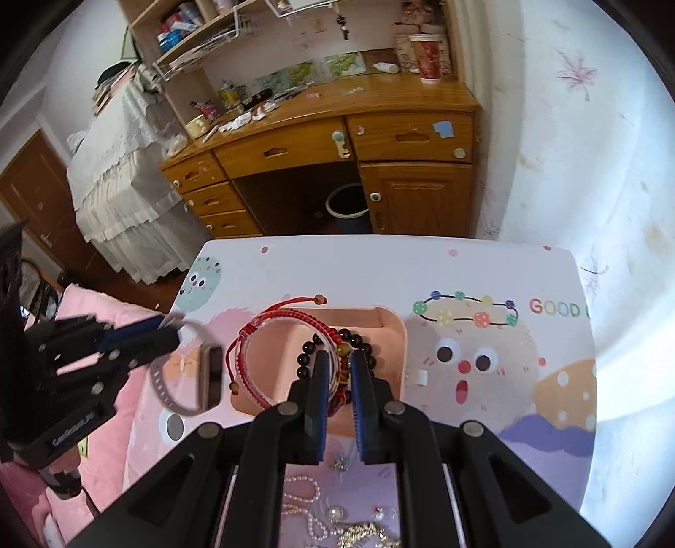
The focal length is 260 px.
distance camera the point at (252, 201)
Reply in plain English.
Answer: Approximately 99.2 centimeters.
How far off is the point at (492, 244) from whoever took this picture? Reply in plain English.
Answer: That's 31.0 centimeters.
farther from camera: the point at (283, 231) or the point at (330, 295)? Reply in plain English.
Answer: The point at (283, 231) is further away.
